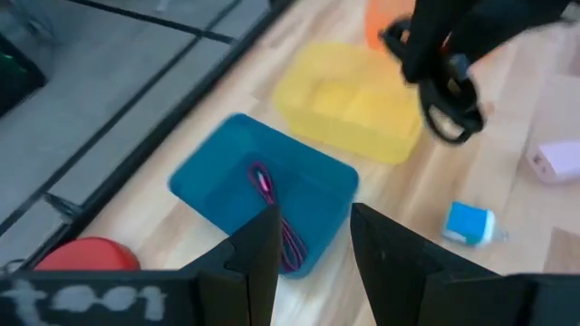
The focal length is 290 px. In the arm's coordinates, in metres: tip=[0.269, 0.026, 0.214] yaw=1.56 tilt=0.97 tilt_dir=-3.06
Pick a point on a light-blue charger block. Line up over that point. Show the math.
Light-blue charger block: at (469, 225)
Where the gripper would land: (334, 313)
Gap right in the picture: about 0.136 m
Gap up in the picture: about 0.067 m
Picture right, in the arm's axes = (cos(yaw), sin(yaw)) = (cos(1.56), sin(1.56)) = (0.011, 1.000)
Picture up, in the arm's axes = (-sin(yaw), cos(yaw)) = (-1.000, 0.011)
Move = gap right * picture right + gap up * picture up = 0.136 * (0.011, 1.000) + 0.067 * (-1.000, 0.011) = (-0.066, 0.137) m
Goal = tip + move = (0.269, 0.026) + (-0.066, 0.137) = (0.203, 0.163) m
Length of the move = sqrt((-0.066)^2 + 0.137^2) = 0.152 m
Lined up before the move (within 0.02 m)? 0.152 >= 0.02, so no
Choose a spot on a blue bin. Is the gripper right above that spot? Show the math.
Blue bin: at (314, 180)
Where the gripper would land: (334, 313)
Gap right in the picture: about -0.012 m
Gap up in the picture: about 0.149 m
Picture right, in the arm's axes = (cos(yaw), sin(yaw)) = (cos(1.56), sin(1.56)) = (0.011, 1.000)
Picture up, in the arm's axes = (-sin(yaw), cos(yaw)) = (-1.000, 0.011)
Move = gap right * picture right + gap up * picture up = -0.012 * (0.011, 1.000) + 0.149 * (-1.000, 0.011) = (-0.149, -0.010) m
Goal = tip + move = (0.269, 0.026) + (-0.149, -0.010) = (0.120, 0.016) m
Length of the move = sqrt((-0.149)^2 + (-0.010)^2) = 0.149 m
Lined up (within 0.02 m)? 0.149 >= 0.02, so no
